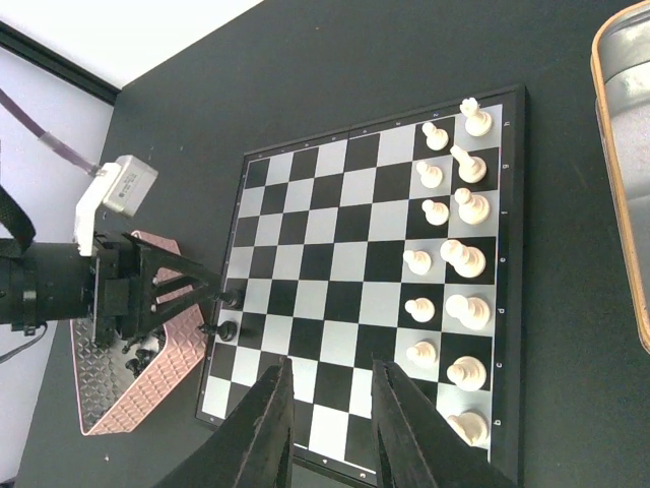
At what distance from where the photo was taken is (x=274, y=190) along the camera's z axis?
15.33 inches

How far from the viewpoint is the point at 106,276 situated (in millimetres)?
266

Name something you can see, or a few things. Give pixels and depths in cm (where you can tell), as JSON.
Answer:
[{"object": "pink-rimmed tin", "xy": [168, 371], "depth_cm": 40.0}, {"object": "gold-rimmed tin", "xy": [635, 208]}]

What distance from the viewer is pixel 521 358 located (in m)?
0.229

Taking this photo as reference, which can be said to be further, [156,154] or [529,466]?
[156,154]

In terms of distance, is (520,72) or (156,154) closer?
(520,72)

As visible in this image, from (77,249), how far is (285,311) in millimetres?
165

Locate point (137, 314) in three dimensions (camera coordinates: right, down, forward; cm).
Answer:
(-13.1, 5.0, 28.2)

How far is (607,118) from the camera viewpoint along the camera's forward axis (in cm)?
19.7

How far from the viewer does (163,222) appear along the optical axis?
1.756 feet

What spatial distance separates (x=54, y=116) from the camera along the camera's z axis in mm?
745

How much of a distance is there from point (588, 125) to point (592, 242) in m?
0.077

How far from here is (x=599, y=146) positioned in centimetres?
24.3

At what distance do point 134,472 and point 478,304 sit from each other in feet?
1.361

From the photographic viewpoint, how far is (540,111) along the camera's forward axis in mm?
270

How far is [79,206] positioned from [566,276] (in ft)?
1.083

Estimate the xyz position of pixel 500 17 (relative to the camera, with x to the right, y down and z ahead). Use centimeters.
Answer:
(14.1, -17.9, 30.9)

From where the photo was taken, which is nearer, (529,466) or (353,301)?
(529,466)
